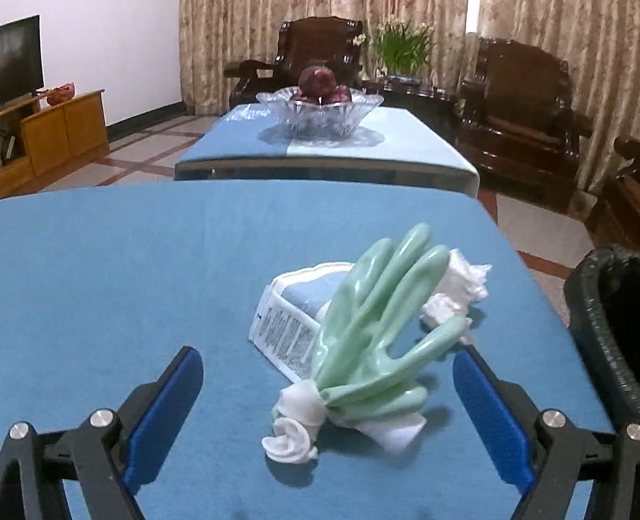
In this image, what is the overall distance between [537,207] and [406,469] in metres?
1.95

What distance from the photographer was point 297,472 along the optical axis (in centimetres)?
16.0

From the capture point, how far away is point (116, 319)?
247 millimetres

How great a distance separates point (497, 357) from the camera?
0.22m

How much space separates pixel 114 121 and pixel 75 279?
3.27 m

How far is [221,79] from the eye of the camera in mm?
3056

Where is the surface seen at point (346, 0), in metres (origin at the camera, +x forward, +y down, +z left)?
(2.119, -2.138, -0.197)

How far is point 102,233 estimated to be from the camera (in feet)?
1.17

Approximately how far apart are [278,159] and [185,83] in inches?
141.55

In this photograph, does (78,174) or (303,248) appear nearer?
(303,248)

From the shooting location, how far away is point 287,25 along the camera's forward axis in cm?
232.8

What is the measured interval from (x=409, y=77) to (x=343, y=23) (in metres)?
0.85

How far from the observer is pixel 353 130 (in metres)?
0.68

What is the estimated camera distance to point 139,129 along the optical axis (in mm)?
2952

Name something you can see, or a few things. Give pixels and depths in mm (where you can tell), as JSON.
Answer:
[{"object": "blue table", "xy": [83, 298], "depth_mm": 264}, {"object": "crumpled white tissue", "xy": [457, 281], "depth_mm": 231}, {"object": "pale green rubber glove", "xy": [376, 330], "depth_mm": 173}, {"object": "glass fruit bowl", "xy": [319, 111]}]

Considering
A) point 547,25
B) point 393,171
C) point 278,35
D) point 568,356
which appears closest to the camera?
point 568,356

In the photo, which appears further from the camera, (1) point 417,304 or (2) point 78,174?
(2) point 78,174

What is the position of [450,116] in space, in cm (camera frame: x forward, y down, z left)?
(184.9, -91.2, -81.9)
